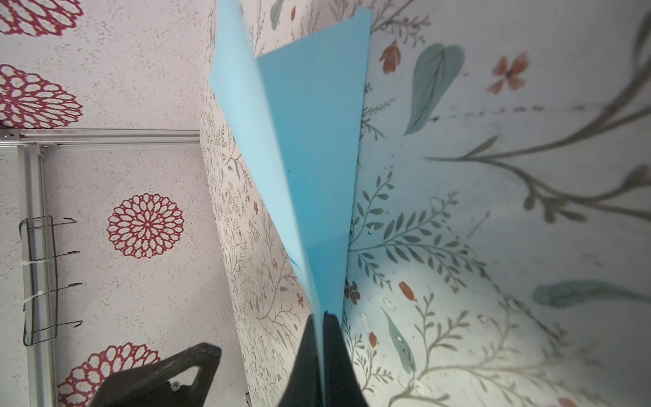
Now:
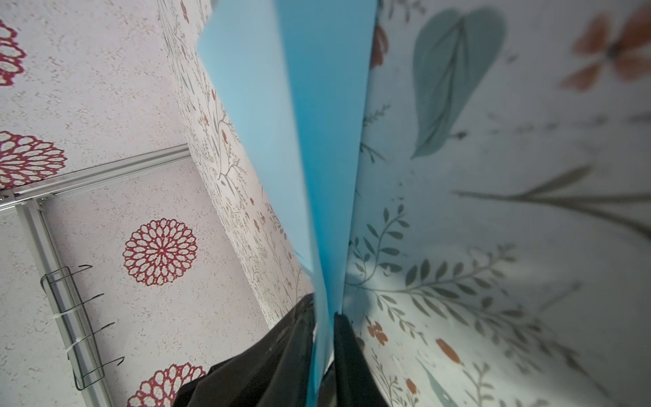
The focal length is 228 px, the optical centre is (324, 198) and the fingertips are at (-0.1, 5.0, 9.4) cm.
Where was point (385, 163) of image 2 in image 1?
[385, 140]
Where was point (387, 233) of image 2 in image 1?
[376, 196]
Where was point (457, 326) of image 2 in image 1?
[416, 266]
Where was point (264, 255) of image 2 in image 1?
[255, 239]
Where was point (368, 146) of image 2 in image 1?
[375, 127]
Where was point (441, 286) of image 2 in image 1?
[409, 233]
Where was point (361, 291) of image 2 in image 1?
[347, 254]
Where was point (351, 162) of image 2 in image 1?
[352, 146]
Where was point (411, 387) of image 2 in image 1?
[372, 340]
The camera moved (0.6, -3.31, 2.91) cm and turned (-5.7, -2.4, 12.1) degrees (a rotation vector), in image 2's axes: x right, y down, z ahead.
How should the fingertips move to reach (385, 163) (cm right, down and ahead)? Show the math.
In image 1: (385, 140)
Lens distortion: small
With the camera's turn undone = (385, 140) rotated by (5.7, 2.4, -12.1) degrees = (381, 101)
Disparity in y = 101 - 163 = -62 px
Pixels from centre = 101 - 198 = -97 px
Depth = (focal length * move down - pixels from centre * move ahead) / disparity = (228 * (-3.31) - (-97) * 2.91) / (-62) = (-754.68 - (-282.27)) / (-62) = -472.41 / (-62) = 7.6 cm
Right of the camera = (x - centre x) * depth / focal length = (385 - 324) * 7.6 / 228 = 2.0 cm
Down from the camera = (y - centre y) * depth / focal length = (163 - 198) * 7.6 / 228 = -1.2 cm
From the fingertips = (right, down, depth) - fingertips = (2.0, -1.2, 7.6) - (-0.1, 5.0, 9.4) = (2.1, -6.2, -1.8) cm
Between the fingers? no
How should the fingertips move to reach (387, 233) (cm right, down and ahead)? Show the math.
In image 1: (376, 196)
Lens distortion: small
With the camera's turn undone = (376, 196) rotated by (5.7, 2.4, -12.1) degrees = (383, 161)
Disparity in y = 161 - 233 = -72 px
Pixels from centre = 161 - 198 = -37 px
Depth = (focal length * move down - pixels from centre * move ahead) / disparity = (228 * (-3.31) - (-37) * 2.91) / (-72) = (-754.68 - (-107.67)) / (-72) = -647.01 / (-72) = 9.0 cm
Right of the camera = (x - centre x) * depth / focal length = (387 - 324) * 9.0 / 228 = 2.5 cm
Down from the camera = (y - centre y) * depth / focal length = (233 - 198) * 9.0 / 228 = 1.4 cm
From the fingertips = (right, down, depth) - fingertips = (2.5, 1.4, 9.0) - (-0.1, 5.0, 9.4) = (2.6, -3.6, -0.4) cm
Between the fingers? no
